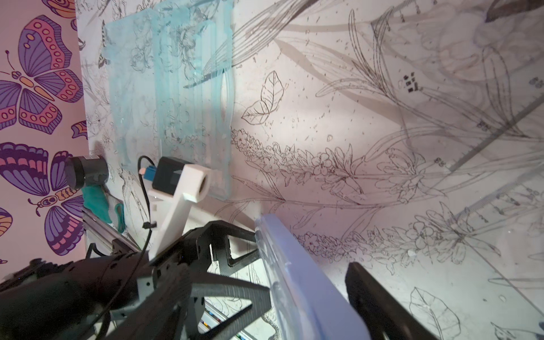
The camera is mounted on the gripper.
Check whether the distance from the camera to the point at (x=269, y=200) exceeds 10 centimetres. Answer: Yes.
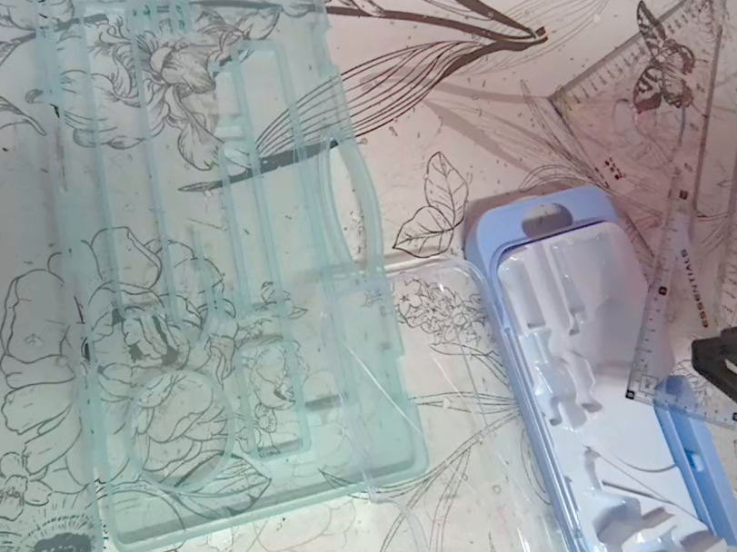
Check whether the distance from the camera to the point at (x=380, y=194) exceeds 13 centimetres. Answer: Yes.
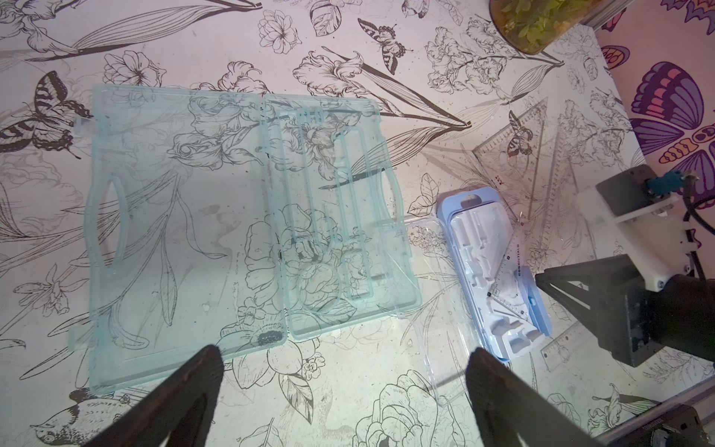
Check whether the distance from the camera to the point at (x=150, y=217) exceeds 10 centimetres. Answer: Yes.
